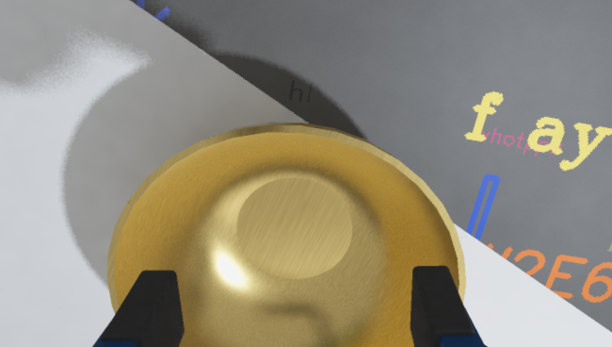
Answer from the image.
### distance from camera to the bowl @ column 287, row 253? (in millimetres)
around 282 mm

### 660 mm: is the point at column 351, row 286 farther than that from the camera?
no

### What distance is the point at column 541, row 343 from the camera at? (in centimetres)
around 30.7 cm

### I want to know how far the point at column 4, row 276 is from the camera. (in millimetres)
around 300 mm

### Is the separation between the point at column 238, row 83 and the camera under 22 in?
yes

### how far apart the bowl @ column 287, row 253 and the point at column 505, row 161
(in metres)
around 0.128 m

